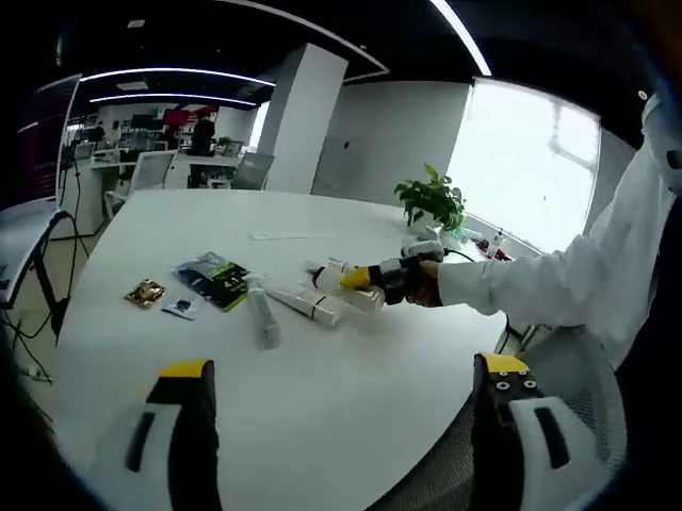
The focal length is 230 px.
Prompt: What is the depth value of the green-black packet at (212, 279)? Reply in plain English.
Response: 0.34 m, roughly.

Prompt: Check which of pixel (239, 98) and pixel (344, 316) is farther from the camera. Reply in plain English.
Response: Pixel (239, 98), by depth.

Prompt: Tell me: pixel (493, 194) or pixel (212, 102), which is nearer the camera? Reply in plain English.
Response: Pixel (493, 194), I think.

